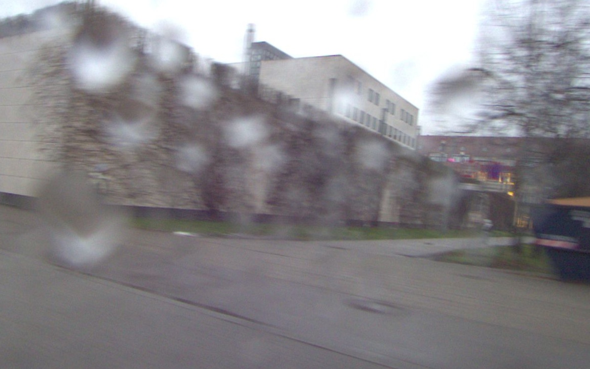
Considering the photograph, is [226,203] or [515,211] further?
[226,203]

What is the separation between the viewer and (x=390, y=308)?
21.8ft

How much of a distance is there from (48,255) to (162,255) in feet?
6.62

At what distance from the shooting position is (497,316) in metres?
6.81

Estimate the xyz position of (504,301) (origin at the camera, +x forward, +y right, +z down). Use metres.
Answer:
(8.05, 3.29, 1.78)

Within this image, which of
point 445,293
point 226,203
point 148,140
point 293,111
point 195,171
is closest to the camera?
point 445,293

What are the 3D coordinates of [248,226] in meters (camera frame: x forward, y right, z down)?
(20.42, -1.97, 1.67)

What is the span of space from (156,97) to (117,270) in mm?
12440

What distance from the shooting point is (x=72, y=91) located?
50.4ft

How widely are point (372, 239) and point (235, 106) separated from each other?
28.6ft

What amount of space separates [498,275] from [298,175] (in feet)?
54.1

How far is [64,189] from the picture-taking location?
50.3 ft

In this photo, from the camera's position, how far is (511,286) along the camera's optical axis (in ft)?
33.9

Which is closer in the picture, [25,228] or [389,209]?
[25,228]

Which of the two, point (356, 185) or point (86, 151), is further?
point (356, 185)

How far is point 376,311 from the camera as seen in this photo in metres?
6.35

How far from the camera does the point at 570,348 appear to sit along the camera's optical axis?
554 cm

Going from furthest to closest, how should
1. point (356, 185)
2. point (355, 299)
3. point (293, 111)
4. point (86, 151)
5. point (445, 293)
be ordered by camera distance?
point (356, 185), point (293, 111), point (86, 151), point (445, 293), point (355, 299)

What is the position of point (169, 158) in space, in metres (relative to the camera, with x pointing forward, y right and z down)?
(19.20, -4.95, -0.97)

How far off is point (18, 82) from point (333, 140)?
18.8 metres

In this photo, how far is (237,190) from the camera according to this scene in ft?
76.0

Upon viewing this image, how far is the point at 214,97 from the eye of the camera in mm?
21352

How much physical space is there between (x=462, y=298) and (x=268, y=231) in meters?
11.4
